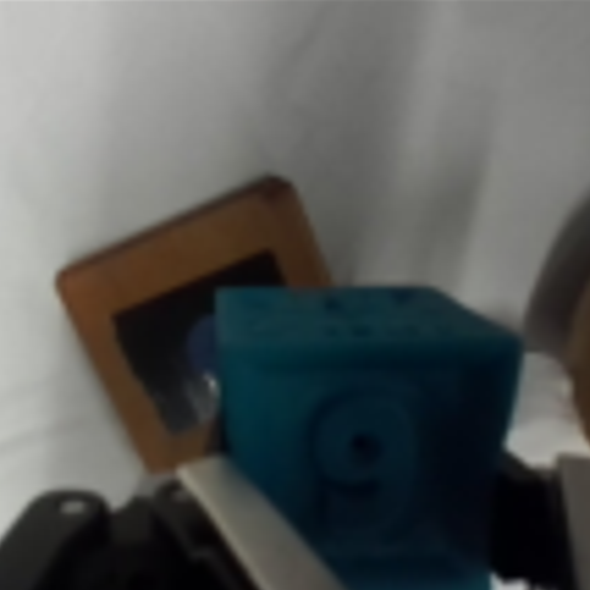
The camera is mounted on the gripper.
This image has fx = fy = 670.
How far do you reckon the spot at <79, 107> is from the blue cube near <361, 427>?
Approx. 0.181 metres

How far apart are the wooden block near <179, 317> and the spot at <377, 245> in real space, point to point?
Approx. 0.087 metres

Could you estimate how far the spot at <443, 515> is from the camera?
Approx. 0.131 metres

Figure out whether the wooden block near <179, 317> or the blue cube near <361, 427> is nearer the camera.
The blue cube

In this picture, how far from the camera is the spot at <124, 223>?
Approx. 0.256 metres

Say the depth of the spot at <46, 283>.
Approx. 0.256 metres

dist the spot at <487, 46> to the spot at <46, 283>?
Approx. 0.188 metres

